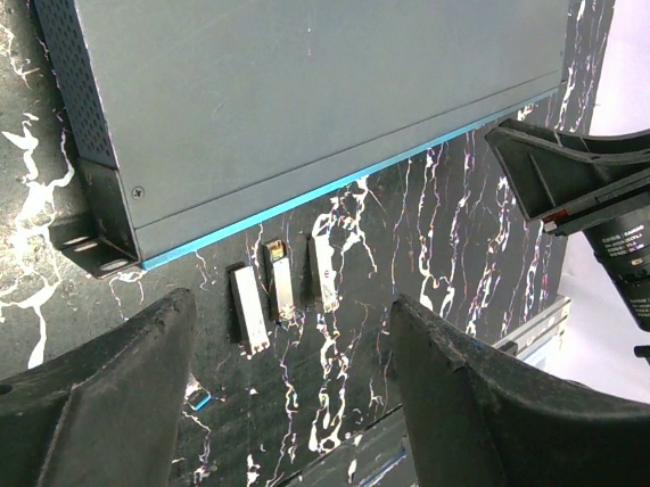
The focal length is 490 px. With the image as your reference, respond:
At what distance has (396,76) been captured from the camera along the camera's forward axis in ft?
0.989

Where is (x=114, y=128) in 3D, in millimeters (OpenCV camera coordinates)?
(-81, -44, 184)

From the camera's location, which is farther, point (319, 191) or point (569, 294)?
point (569, 294)

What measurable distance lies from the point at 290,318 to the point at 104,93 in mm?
202

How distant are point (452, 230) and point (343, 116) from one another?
0.249 m

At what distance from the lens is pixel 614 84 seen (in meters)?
0.707

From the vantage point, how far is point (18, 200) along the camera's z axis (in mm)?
205

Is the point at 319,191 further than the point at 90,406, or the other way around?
the point at 319,191

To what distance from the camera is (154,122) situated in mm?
195

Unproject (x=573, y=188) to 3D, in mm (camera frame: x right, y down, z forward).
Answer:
(193, -43, 392)

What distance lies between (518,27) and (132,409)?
1.355ft

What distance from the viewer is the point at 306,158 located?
0.864 ft

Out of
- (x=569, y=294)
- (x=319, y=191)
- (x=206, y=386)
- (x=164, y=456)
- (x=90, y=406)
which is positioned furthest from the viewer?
(x=569, y=294)

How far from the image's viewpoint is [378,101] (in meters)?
0.295

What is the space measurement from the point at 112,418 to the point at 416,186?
1.214 feet

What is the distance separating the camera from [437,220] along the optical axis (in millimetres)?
465

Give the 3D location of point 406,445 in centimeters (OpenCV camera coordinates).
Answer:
(8.8, 21.8, 53.7)

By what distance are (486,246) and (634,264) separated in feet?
0.605

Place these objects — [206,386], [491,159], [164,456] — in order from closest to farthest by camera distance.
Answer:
[164,456], [206,386], [491,159]

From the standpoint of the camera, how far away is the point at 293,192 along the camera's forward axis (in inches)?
10.30

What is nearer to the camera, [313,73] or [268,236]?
[313,73]

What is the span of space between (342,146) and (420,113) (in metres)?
0.077

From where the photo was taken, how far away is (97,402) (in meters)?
0.076
